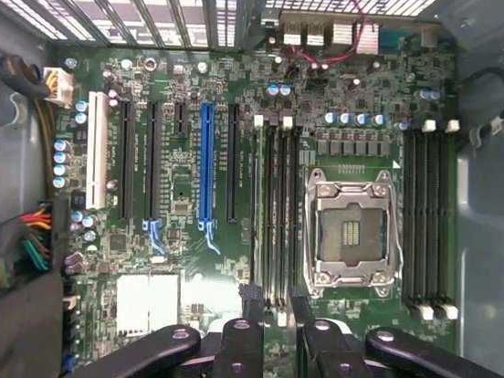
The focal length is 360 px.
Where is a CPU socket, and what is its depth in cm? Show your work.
Location: (351, 236)
Edge pixels: (352, 182), (352, 286)
Span in the image = 286 - 182 = 104 px
Real span ≈ 8.3 cm
Depth = focal length · real span / span in the image = 360 · 8.3 / 104 = 28.7 cm
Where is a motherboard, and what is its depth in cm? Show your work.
Location: (214, 173)
Edge pixels: (73, 213), (453, 208)
Span in the image = √((453 - 73)² + (213 - 208)²) = 380 px
Real span ≈ 30.2 cm
Depth = focal length · real span / span in the image = 360 · 30.2 / 380 = 28.6 cm
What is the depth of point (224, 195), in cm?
28.3
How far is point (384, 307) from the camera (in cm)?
29.2
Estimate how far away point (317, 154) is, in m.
0.29
